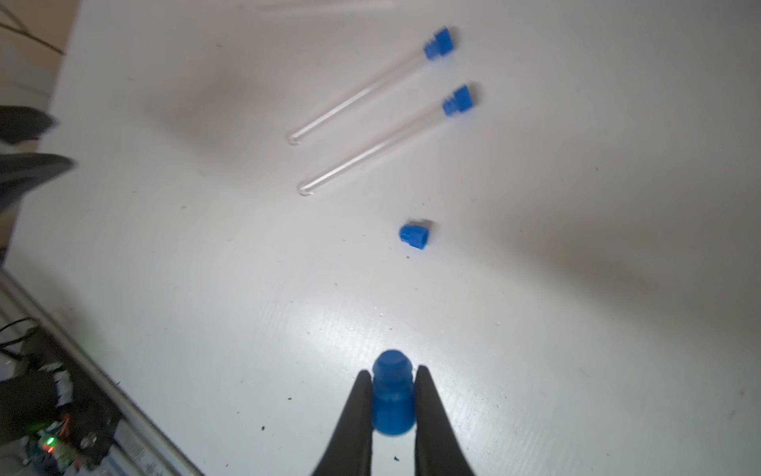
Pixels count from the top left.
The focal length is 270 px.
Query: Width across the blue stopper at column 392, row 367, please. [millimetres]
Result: 13 mm
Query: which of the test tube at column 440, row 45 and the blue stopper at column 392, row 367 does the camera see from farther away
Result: The test tube
